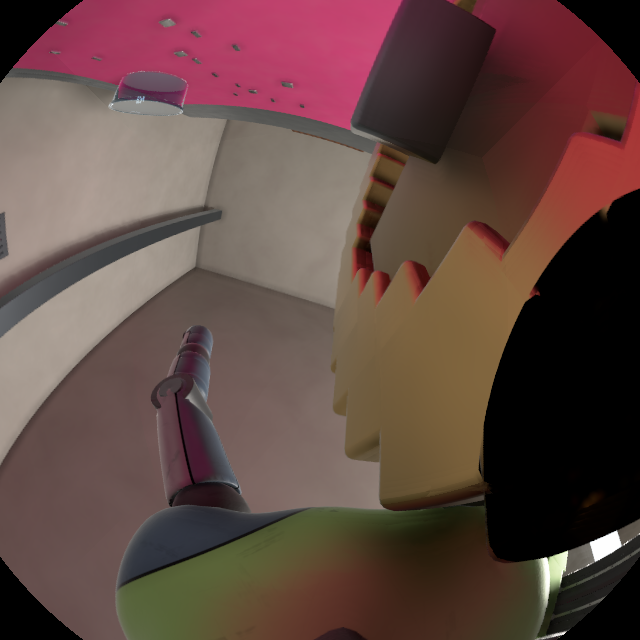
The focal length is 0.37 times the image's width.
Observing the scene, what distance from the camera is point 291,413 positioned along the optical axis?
93.7 cm

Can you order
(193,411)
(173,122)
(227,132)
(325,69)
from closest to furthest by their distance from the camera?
(193,411) < (325,69) < (173,122) < (227,132)

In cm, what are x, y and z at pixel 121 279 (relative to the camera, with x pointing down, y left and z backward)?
(-19.9, 97.6, -88.5)

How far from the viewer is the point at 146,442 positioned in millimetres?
588

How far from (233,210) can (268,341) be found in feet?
3.26

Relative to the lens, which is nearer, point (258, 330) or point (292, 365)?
point (292, 365)

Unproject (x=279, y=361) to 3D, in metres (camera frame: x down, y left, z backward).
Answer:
(0.209, 0.204, -1.183)

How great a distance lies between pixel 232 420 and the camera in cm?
81.2

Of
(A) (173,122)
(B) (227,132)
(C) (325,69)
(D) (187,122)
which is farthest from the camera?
(B) (227,132)

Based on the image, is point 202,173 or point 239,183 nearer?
point 202,173

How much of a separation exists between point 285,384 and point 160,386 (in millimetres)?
1027

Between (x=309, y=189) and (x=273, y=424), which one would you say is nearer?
(x=273, y=424)

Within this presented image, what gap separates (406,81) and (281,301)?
1.71m

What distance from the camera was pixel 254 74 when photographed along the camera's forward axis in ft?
0.92

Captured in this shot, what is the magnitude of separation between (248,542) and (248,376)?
1.08 m

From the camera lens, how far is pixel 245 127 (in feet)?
3.98

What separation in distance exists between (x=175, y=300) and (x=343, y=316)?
152.1 cm

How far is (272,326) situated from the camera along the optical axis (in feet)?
4.65

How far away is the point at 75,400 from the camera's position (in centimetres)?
53.8

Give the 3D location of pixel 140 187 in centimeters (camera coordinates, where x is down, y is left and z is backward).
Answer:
(-61.6, 83.5, -77.4)

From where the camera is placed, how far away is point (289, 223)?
1569 millimetres

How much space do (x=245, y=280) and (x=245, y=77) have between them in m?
1.57

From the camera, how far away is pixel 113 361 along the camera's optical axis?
77.1 centimetres
